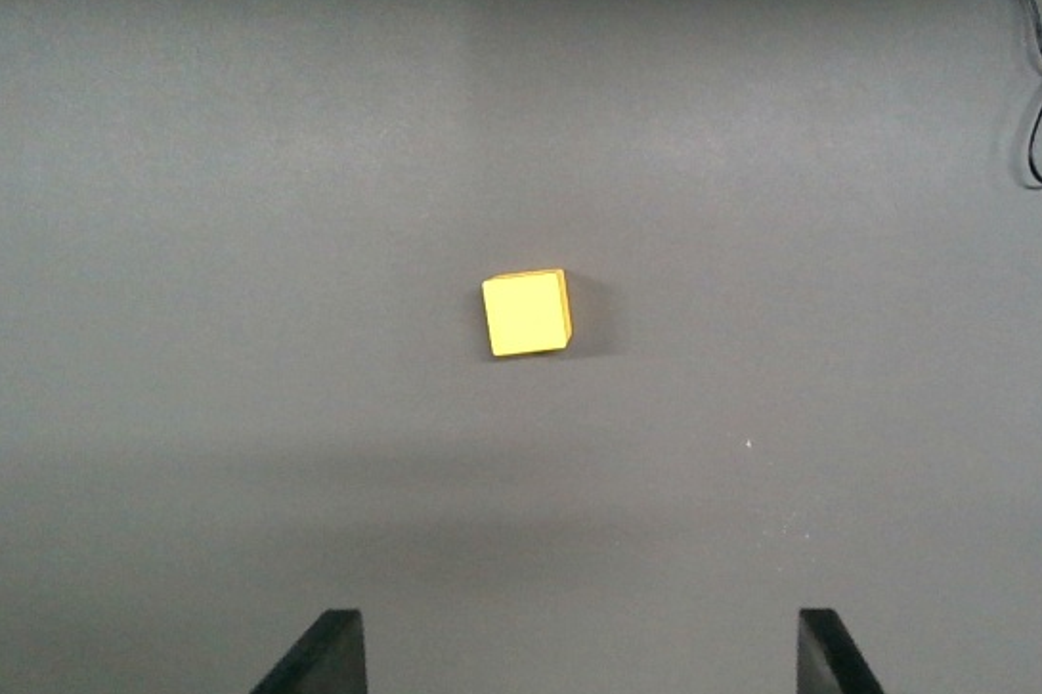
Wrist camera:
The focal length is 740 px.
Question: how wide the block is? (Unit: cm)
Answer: Maybe 5.3 cm.

